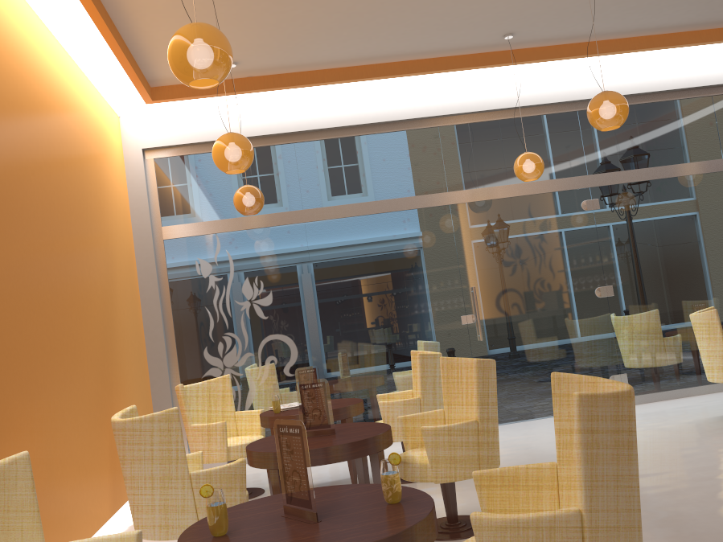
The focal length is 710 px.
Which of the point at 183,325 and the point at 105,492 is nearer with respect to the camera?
the point at 105,492

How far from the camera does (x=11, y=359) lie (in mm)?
3914

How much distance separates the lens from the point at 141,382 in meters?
7.05

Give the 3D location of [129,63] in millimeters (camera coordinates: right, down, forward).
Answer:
(-2046, -1830, 6261)

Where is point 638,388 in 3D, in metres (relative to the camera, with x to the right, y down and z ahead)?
(3.11, 1.31, 8.05)

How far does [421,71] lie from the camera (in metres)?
7.58

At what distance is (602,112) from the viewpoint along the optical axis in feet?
17.3

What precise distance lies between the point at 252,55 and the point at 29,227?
3.17 meters

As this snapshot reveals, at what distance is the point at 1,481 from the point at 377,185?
5.97m

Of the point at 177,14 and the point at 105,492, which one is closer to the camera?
the point at 105,492

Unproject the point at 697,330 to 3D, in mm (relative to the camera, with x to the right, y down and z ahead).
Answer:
(3088, 543, 6603)

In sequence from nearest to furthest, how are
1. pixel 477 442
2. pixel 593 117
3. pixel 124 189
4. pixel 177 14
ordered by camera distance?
pixel 477 442 < pixel 593 117 < pixel 177 14 < pixel 124 189

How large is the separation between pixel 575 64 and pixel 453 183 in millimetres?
1927

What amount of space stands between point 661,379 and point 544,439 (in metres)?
2.16

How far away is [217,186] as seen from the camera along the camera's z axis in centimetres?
780

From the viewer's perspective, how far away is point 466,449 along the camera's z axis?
13.3 ft

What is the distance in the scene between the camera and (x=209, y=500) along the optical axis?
7.60 ft

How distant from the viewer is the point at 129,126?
768 cm

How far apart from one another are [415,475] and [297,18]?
13.2ft

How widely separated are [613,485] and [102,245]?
5.16m

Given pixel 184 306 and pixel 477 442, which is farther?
pixel 184 306

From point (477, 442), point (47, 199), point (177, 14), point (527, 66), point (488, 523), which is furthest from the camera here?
point (527, 66)

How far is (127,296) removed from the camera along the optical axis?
6947 mm
